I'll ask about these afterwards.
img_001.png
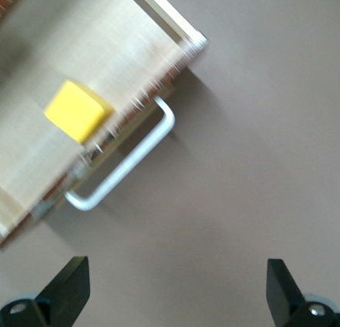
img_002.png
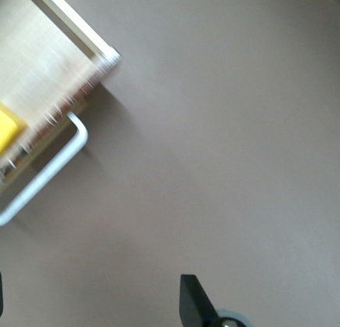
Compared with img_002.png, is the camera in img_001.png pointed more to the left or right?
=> left
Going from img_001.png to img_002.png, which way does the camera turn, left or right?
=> right
